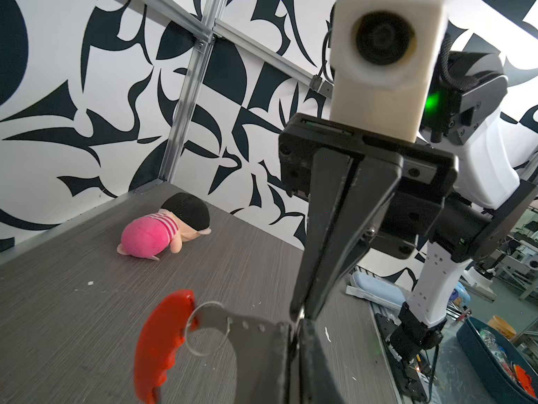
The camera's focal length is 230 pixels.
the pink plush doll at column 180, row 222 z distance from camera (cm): 51
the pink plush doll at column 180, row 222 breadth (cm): 9
